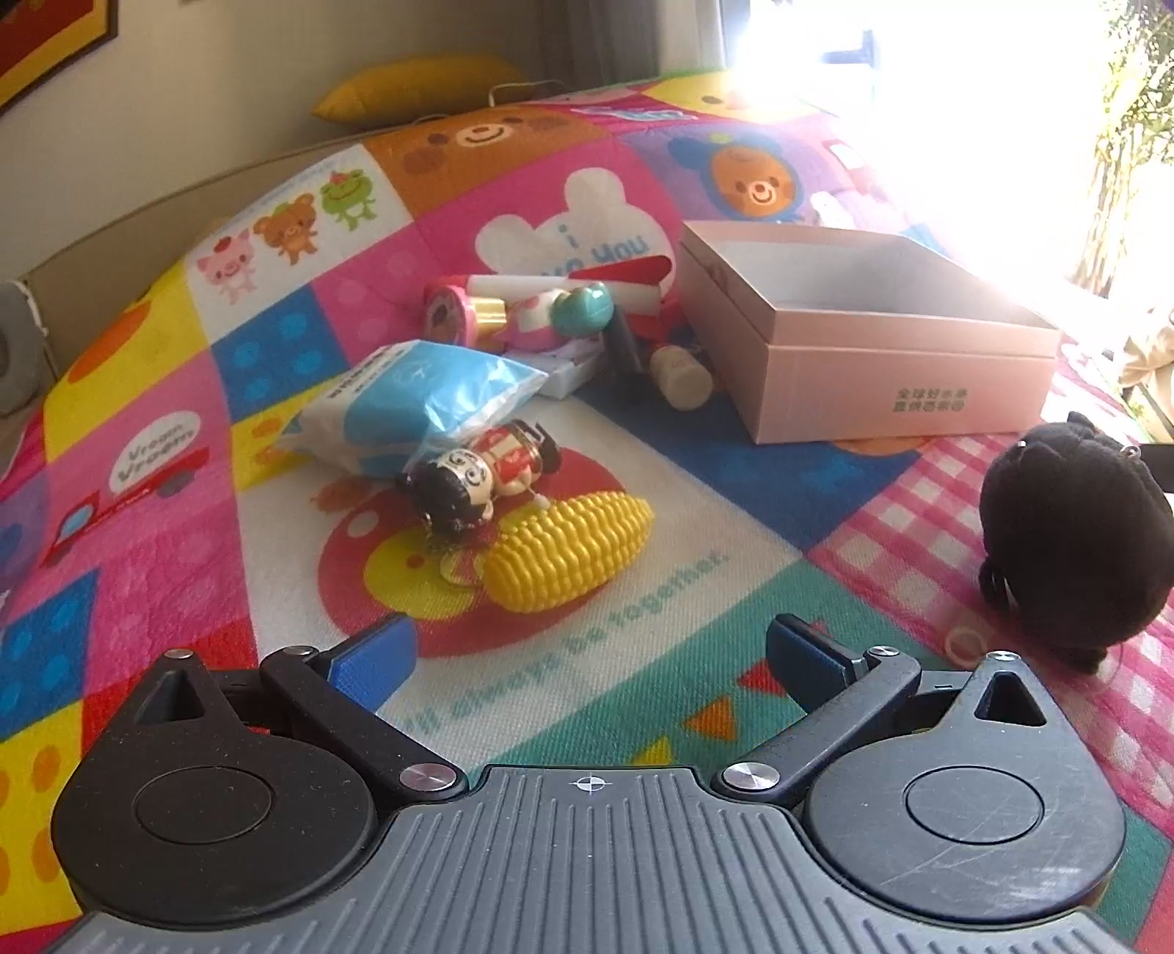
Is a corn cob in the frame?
yes

